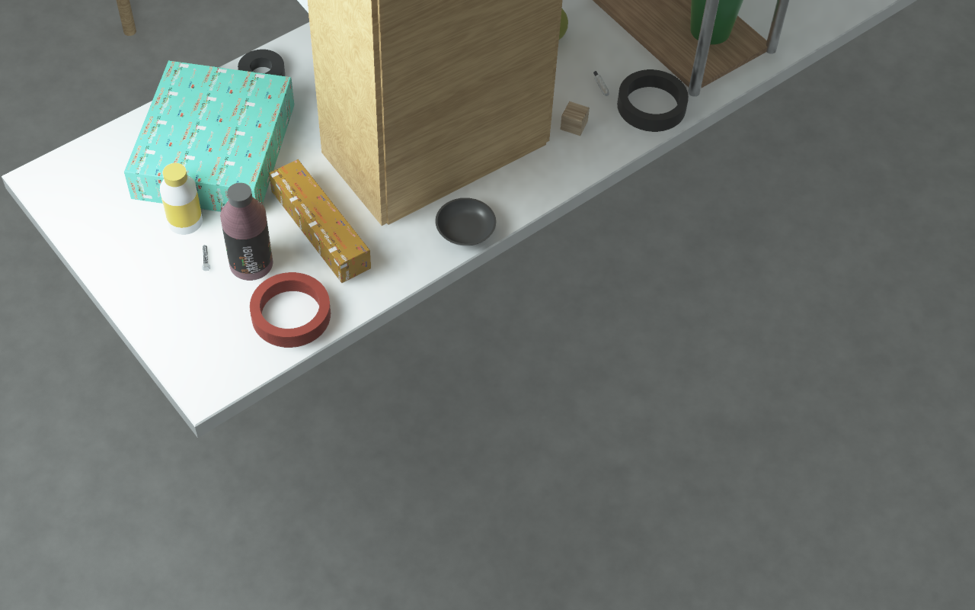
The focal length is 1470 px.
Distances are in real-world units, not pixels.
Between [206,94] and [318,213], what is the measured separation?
0.255m

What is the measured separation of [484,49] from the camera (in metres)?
1.844

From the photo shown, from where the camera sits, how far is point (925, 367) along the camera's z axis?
285.1cm

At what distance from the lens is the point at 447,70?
6.000 feet

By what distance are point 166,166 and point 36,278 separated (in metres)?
1.118

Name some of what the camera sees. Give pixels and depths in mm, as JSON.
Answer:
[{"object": "bowl", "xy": [465, 221], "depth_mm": 1994}, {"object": "plug", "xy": [601, 84], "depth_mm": 2143}]

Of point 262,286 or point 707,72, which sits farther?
point 707,72

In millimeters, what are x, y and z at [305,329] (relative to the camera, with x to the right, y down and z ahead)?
(-229, 30, 1859)

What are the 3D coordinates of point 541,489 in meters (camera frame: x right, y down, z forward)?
(0.097, 0.333, 2.671)

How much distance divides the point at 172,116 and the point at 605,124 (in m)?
0.607

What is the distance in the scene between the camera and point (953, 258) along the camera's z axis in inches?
118.47

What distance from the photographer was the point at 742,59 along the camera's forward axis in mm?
2180

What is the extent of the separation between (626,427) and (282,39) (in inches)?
39.79

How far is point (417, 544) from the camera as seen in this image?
259.9 cm

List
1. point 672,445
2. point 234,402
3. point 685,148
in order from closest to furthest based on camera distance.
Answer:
point 234,402 → point 672,445 → point 685,148

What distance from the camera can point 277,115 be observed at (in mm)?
2024

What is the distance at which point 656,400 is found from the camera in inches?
109.77

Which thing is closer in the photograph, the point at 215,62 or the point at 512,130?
the point at 512,130
